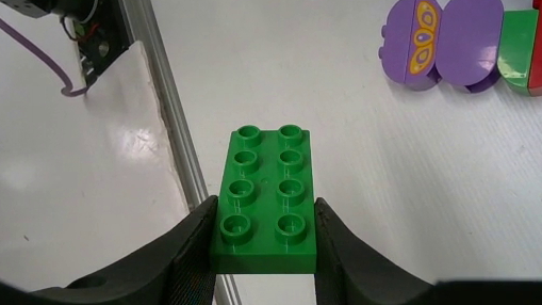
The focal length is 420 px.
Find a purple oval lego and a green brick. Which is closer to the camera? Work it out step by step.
Purple oval lego: at (472, 16), depth ≈ 26.9 cm
Green brick: at (264, 234), depth ≈ 12.5 cm
Depths: 12.5 < 26.9
Closer to the camera: green brick
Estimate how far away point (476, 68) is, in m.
0.267
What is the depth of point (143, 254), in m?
0.094
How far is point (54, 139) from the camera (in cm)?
61.6
